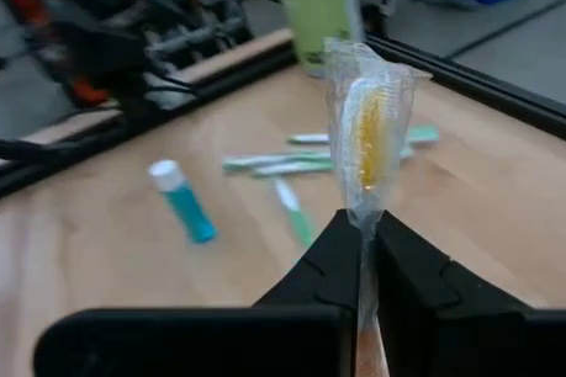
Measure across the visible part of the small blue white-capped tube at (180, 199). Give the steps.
True size ≈ 9.3 cm
Endpoints: (159, 161), (205, 242)
Size in the image = √((205 − 159)² + (242 − 161)²) = 93 px
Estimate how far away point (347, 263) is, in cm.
7.3
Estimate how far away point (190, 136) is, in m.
0.569
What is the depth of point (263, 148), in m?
0.503
